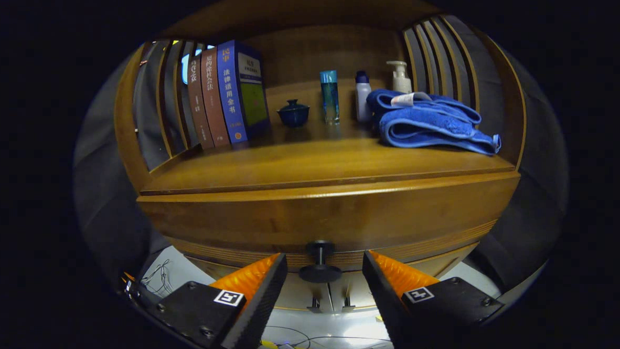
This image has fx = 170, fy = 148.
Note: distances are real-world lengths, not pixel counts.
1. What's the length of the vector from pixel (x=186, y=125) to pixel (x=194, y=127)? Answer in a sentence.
A string stretched from pixel (x=186, y=125) to pixel (x=194, y=127) would measure 25 mm.
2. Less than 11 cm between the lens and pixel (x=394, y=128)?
No
